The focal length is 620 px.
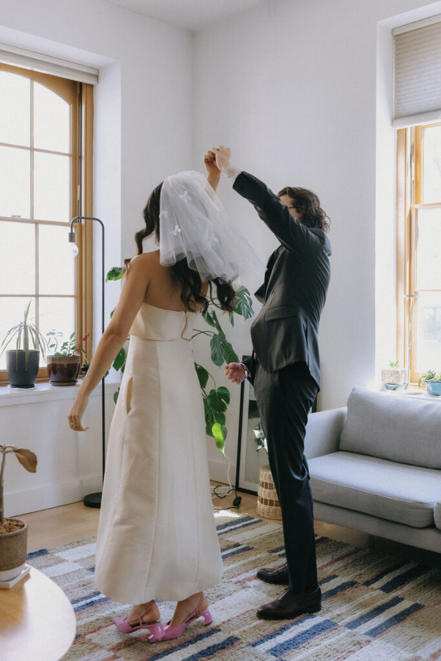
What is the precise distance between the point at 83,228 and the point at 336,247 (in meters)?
1.70

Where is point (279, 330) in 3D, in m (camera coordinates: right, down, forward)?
(0.22, 0.00, 2.30)

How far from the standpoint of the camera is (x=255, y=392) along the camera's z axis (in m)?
2.43

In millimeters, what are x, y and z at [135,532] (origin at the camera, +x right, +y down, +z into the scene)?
(-278, 666, 2043)

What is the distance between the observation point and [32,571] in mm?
1674

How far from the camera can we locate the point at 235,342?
4.25m

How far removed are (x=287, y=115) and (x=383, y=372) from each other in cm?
170

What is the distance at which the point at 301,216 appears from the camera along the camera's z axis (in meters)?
2.42

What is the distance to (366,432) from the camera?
320 centimetres

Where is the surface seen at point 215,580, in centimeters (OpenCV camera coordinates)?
(-2, 89, 220)

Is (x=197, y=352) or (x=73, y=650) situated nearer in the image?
(x=73, y=650)

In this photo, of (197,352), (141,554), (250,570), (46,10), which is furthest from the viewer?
(197,352)

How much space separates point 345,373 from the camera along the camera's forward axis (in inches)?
143

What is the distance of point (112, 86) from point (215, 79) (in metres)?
0.75

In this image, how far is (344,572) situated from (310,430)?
699 mm

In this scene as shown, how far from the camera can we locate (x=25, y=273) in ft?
12.8

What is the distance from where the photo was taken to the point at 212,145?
438 cm

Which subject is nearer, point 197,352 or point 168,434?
point 168,434

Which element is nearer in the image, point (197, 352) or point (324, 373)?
point (324, 373)

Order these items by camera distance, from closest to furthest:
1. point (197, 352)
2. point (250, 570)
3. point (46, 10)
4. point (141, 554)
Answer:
point (141, 554)
point (250, 570)
point (46, 10)
point (197, 352)

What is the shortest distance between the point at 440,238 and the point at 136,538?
2.47 meters

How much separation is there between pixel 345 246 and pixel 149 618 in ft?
7.50

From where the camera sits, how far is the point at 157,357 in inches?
82.9
